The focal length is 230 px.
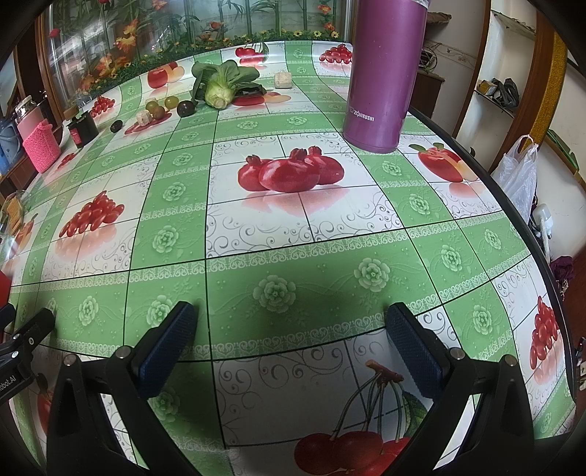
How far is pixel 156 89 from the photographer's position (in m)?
0.34

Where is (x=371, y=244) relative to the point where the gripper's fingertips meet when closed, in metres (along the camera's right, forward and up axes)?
(0.050, 0.007, 0.035)

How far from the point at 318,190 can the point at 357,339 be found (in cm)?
10.8

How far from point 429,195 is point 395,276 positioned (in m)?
0.10

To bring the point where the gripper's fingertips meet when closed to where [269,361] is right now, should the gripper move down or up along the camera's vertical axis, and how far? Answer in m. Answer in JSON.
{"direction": "down", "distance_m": 0.020}

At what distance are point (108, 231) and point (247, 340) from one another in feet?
0.47

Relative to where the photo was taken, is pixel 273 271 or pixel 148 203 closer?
pixel 273 271

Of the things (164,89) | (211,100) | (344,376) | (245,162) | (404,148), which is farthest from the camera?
(164,89)

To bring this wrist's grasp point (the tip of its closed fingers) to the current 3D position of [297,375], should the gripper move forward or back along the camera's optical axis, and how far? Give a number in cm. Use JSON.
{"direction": "back", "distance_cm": 3.8}

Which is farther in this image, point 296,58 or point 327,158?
point 296,58

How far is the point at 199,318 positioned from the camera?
108 millimetres

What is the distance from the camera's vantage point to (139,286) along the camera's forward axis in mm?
116

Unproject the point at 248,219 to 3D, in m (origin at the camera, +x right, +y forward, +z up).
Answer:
(-0.028, 0.147, 0.015)

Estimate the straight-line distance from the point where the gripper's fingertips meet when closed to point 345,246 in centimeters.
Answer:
4.7

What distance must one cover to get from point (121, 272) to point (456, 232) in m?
0.25

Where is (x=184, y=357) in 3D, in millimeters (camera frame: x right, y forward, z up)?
(-53, 93, -58)

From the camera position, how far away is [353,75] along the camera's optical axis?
16.2 cm

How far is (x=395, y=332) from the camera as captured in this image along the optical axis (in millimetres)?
93

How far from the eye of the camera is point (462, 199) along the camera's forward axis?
167mm

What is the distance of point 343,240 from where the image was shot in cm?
13.8

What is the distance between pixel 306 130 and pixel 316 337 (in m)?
0.21

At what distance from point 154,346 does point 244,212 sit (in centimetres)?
10.5

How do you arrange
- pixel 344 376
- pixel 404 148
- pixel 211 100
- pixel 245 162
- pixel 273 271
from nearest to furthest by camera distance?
1. pixel 344 376
2. pixel 273 271
3. pixel 245 162
4. pixel 404 148
5. pixel 211 100

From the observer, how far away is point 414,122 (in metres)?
0.26

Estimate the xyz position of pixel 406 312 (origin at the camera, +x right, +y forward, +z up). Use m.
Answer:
(0.053, 0.091, -0.033)

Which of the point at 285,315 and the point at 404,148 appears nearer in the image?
the point at 285,315

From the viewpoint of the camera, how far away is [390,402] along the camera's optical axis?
80 millimetres
